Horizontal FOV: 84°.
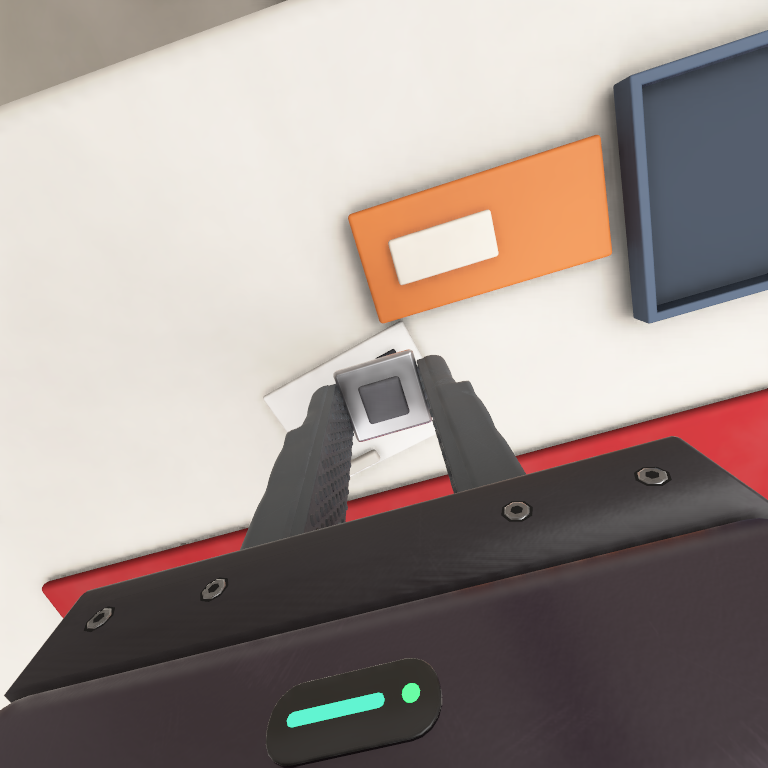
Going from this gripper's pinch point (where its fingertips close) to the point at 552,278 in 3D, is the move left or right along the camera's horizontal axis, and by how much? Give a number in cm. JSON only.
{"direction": "right", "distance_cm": 8.8}

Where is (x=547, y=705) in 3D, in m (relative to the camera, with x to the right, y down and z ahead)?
(0.015, 0.030, 0.040)

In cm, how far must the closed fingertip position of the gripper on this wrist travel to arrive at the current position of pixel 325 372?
6.1

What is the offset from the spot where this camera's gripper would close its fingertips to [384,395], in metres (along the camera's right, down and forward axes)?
(0.000, 0.000, -0.008)

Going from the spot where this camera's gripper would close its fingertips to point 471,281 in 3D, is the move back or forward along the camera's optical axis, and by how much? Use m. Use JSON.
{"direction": "forward", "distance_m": 0.027}

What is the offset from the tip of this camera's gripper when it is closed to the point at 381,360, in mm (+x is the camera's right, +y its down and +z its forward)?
(-1, -15, -10)

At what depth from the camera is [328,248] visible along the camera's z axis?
8.49 inches

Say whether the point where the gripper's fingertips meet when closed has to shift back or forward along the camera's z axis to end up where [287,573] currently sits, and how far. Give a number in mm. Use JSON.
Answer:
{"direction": "back", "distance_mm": 117}

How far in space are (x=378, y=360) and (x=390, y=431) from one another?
33 mm

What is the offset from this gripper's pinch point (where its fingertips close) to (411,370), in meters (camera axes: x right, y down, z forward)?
(0.011, -0.011, -0.008)

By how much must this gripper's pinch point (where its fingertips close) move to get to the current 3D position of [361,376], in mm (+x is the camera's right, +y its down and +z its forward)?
(-9, -8, -8)

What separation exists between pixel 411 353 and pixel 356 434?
4.4 cm

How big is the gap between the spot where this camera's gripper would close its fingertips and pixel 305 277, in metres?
0.080

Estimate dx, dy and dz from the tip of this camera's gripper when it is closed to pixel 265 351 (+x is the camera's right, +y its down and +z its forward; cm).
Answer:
(-6.5, -2.3, 4.8)

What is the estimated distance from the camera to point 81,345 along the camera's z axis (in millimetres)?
230

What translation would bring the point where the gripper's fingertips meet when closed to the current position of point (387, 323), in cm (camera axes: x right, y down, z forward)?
(0.2, -3.8, 4.4)

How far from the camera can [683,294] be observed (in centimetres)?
22.1

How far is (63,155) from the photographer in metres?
0.198

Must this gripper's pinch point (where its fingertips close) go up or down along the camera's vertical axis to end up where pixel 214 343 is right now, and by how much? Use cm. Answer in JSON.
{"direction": "up", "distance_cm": 2.7}

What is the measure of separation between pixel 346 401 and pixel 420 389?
0.032 m
